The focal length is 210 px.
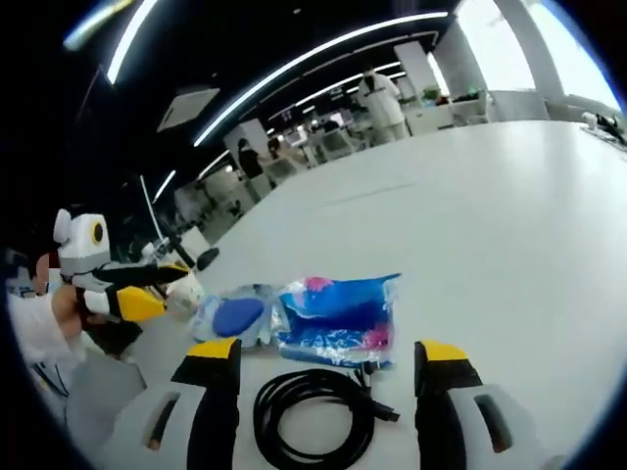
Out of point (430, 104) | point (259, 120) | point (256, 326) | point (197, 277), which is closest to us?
point (256, 326)

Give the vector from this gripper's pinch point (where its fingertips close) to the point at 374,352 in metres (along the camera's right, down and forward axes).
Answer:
(0.034, 0.042, 0.036)

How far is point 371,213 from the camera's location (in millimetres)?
383

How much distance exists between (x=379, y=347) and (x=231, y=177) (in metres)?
5.592

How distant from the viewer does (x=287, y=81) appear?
400.8 cm

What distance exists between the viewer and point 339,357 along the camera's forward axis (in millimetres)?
172

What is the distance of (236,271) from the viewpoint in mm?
445

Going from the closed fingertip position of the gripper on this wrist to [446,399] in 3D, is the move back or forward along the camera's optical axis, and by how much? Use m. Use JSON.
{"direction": "back", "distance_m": 0.082}

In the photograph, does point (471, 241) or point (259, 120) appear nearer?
point (471, 241)

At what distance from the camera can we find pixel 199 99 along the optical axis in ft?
7.107

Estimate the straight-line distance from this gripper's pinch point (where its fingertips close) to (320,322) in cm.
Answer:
7.6

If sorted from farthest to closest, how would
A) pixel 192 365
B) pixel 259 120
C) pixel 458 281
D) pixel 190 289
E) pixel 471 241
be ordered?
pixel 259 120, pixel 190 289, pixel 471 241, pixel 458 281, pixel 192 365

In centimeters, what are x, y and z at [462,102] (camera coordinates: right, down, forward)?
(210.3, -214.5, 203.2)

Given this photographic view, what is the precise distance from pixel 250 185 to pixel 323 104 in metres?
2.188

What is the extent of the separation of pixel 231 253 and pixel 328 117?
10.300ft

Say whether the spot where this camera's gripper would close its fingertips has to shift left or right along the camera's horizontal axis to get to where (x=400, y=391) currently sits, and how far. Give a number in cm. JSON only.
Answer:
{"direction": "right", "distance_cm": 4.9}

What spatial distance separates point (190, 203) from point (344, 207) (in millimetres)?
5547

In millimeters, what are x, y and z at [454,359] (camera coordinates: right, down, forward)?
(59, 52, 69)

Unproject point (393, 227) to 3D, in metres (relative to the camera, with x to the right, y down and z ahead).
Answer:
(0.110, -0.026, 0.315)

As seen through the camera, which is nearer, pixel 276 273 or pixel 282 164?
pixel 276 273

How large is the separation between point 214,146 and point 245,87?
2060 millimetres

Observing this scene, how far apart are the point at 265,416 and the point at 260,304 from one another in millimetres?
168

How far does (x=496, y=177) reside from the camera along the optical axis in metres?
0.283

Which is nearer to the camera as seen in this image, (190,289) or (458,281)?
(458,281)

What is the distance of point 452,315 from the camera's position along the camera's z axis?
156 mm

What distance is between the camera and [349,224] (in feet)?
1.274

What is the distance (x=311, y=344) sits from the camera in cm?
19.1
